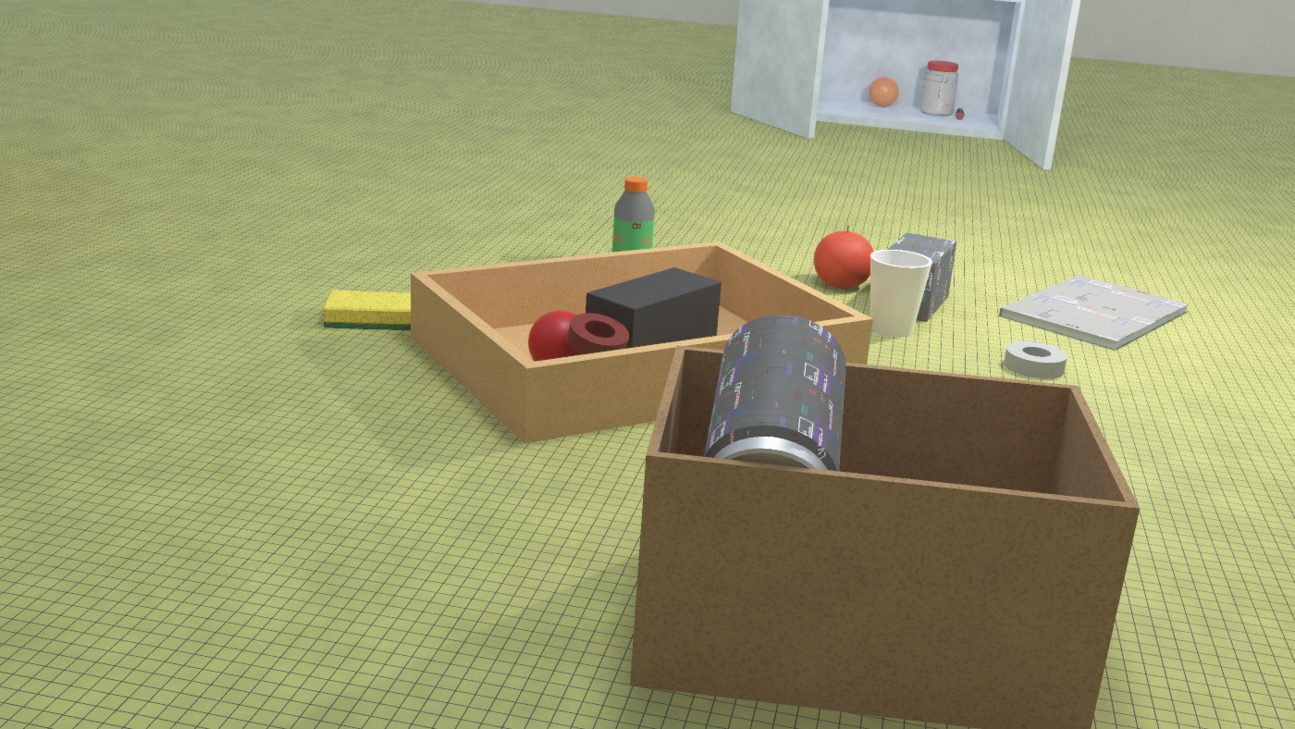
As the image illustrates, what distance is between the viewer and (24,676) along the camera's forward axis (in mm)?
851

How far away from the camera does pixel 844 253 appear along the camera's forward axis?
5.548 ft

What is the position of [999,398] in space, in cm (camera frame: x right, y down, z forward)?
(26.2, 2.5, 98.5)

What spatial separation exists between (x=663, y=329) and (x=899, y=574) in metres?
0.61

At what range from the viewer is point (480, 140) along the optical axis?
2440mm

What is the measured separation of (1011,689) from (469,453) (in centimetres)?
54.3

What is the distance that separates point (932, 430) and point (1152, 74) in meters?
3.24

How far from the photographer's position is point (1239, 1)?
3.96 meters

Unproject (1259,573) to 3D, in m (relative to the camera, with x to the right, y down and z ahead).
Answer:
(0.501, 0.171, 1.084)

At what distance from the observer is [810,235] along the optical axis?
1969 mm

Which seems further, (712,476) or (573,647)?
(573,647)

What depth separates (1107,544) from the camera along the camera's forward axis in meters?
0.81

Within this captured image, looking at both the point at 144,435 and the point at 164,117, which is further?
the point at 164,117

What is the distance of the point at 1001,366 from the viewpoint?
149.8cm

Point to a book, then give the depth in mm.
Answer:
(1094,312), 1670 mm

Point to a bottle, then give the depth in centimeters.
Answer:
[634,217], 170.0 centimeters

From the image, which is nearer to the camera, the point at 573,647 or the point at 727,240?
the point at 573,647

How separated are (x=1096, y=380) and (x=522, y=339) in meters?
0.64

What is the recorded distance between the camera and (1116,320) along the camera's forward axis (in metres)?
1.64
